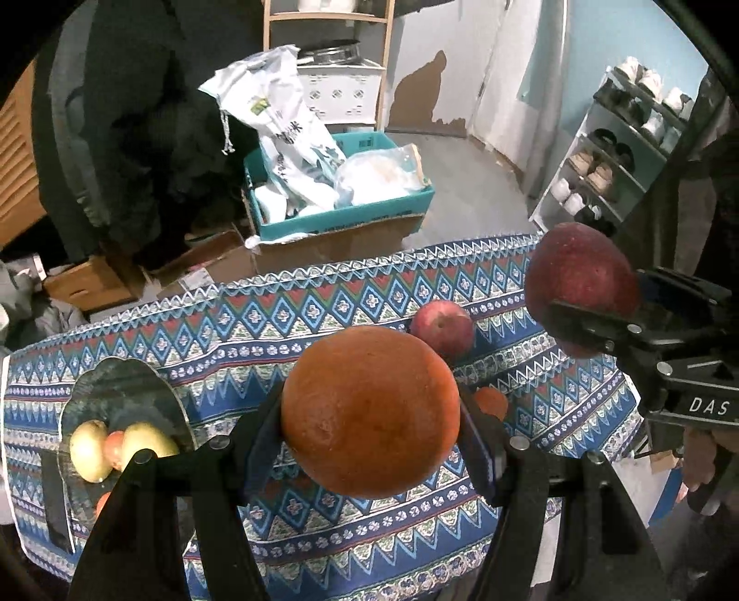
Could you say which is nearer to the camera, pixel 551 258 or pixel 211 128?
pixel 551 258

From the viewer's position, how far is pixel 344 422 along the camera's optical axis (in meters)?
0.079

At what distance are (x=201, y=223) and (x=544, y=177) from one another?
1.556 metres

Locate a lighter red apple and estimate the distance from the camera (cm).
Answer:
[441, 326], 29.4 cm

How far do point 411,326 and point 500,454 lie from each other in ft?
0.829

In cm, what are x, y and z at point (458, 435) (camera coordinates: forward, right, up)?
(9.3, 3.3, -4.5)

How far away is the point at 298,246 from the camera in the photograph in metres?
0.493

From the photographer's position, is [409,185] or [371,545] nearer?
[371,545]

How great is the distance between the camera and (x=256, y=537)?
0.603ft

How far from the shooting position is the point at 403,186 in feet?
1.738

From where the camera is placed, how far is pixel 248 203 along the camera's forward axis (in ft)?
1.621

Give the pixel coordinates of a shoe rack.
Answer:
[615,149]

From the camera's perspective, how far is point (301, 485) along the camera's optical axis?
0.746 feet

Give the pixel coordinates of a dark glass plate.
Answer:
(120, 384)

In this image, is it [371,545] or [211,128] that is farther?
[211,128]

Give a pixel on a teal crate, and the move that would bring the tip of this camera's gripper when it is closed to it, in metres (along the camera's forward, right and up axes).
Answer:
[341,217], offset (0.347, -0.045, 0.200)

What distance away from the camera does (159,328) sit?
290mm

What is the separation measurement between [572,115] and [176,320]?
1.665 m

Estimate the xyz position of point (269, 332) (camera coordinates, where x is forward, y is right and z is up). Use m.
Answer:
(0.305, -0.111, -0.024)

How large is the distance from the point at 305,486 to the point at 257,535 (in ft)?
0.236

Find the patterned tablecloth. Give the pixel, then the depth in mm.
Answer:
[324, 305], 338 mm

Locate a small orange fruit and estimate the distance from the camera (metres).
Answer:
(492, 401), 0.275 metres

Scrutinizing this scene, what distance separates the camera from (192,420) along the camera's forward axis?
0.827 feet
